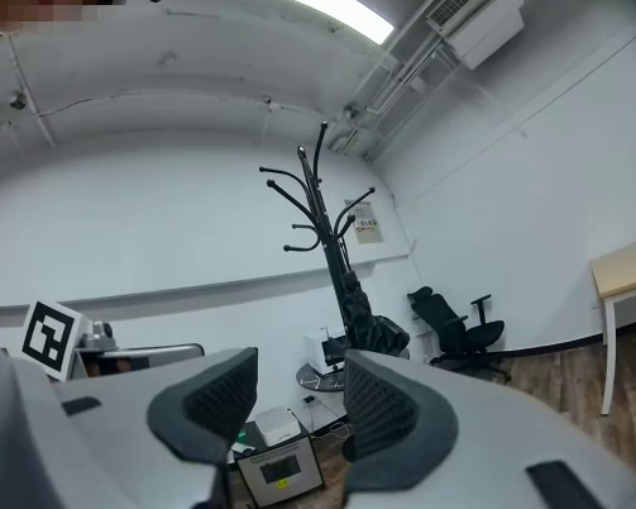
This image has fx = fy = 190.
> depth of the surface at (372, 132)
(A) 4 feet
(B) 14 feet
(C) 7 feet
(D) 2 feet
C
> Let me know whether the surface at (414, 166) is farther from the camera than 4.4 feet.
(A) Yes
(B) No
A
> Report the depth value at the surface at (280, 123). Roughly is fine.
6 feet
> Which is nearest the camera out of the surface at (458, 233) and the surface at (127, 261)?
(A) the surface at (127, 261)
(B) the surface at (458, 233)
A
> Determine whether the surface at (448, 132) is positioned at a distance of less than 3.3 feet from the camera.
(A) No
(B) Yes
A
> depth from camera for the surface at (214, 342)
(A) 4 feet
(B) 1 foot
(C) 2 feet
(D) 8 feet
A
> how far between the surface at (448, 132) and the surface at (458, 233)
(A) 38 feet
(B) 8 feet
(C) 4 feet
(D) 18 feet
C
